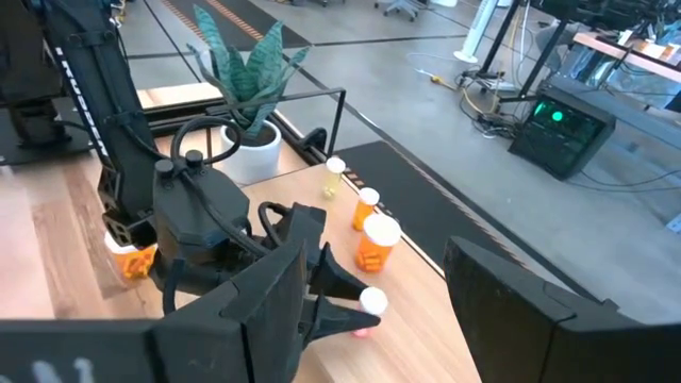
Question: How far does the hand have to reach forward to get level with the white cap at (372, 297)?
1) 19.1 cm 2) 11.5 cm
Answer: 1

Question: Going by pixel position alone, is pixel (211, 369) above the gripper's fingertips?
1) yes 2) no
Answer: 2

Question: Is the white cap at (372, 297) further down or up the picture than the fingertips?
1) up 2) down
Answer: 2

